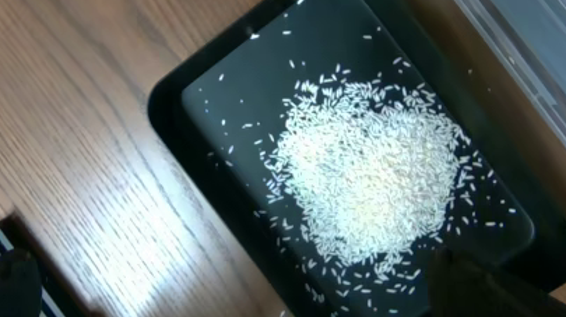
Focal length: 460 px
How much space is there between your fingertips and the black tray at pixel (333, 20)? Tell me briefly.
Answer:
Roughly 279 mm.
